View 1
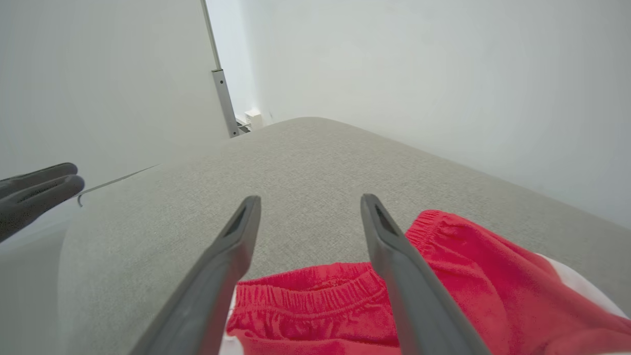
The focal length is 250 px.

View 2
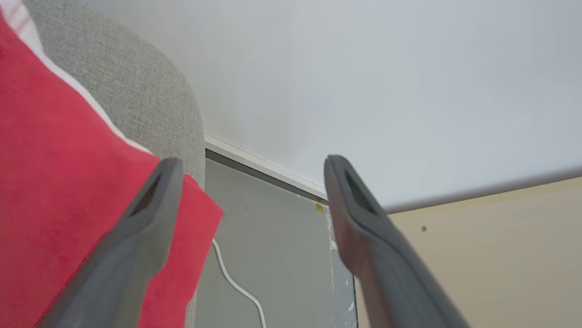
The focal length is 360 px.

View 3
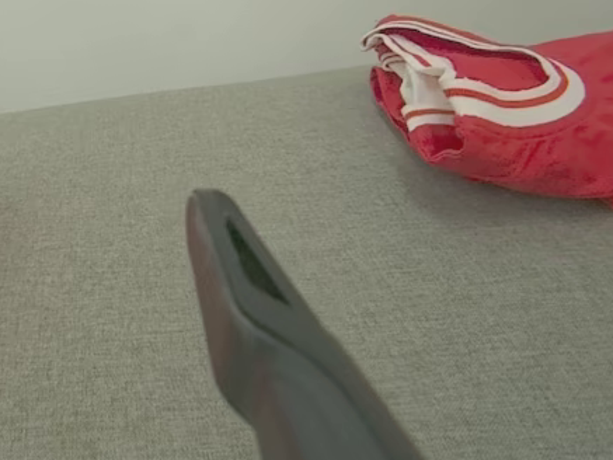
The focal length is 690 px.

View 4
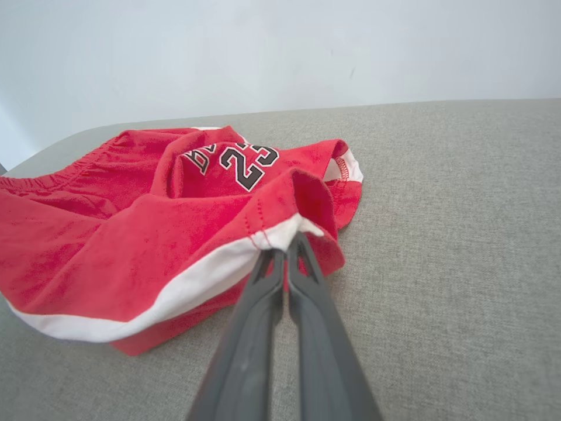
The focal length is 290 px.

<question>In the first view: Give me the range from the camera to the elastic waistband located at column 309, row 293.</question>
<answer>Roughly 16.6 cm</answer>
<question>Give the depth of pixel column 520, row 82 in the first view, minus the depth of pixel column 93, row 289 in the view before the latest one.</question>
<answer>12.0 cm</answer>
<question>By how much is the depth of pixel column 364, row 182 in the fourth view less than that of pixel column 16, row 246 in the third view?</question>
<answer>7.2 cm</answer>
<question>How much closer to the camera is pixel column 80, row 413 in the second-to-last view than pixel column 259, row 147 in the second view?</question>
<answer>36.7 cm</answer>
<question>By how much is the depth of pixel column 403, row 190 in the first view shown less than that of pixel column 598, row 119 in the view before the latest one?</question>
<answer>5.0 cm</answer>
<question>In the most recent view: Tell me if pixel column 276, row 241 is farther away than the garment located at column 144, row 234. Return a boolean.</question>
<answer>False</answer>
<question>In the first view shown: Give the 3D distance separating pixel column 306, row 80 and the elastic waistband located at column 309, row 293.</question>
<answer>Roughly 75.4 cm</answer>
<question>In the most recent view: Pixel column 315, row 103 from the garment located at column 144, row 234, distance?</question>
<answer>Roughly 49.2 cm</answer>
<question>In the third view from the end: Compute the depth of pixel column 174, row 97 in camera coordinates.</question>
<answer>Roughly 28.7 cm</answer>
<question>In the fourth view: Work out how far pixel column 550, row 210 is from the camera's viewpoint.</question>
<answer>Roughly 16.7 cm</answer>
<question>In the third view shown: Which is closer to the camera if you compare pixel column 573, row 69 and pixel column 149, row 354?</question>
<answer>Pixel column 149, row 354</answer>
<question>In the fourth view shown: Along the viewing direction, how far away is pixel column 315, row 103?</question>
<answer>Roughly 57.5 cm</answer>
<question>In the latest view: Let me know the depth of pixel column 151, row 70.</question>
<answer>Roughly 67.0 cm</answer>
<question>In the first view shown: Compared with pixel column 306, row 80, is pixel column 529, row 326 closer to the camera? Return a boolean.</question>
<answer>True</answer>
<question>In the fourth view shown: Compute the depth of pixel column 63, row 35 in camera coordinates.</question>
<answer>Roughly 70.5 cm</answer>
